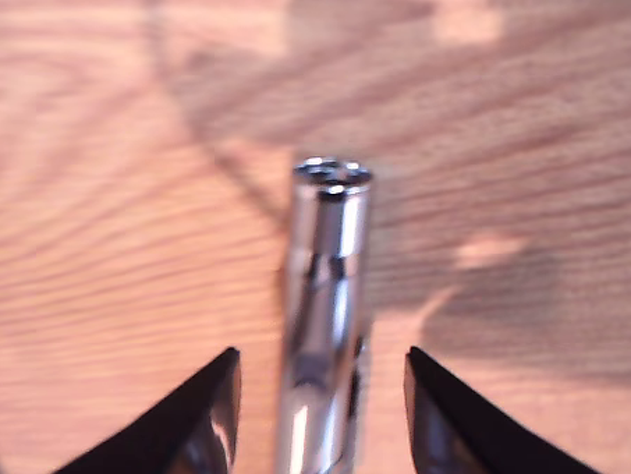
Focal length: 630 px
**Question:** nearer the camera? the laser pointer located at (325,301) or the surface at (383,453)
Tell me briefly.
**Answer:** The laser pointer located at (325,301) is closer.

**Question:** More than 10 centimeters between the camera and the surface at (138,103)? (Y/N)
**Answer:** Y

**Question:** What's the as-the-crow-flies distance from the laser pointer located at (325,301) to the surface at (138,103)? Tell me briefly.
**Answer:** 6.0 centimeters

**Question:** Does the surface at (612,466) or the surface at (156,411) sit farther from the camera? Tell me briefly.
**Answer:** That would be the surface at (612,466).

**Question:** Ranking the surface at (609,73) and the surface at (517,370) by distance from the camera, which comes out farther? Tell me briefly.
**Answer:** The surface at (517,370), I'd say.

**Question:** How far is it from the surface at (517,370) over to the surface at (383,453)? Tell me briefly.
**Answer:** roughly 4.1 centimeters

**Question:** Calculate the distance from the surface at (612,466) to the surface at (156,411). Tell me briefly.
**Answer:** About 9.9 centimeters.

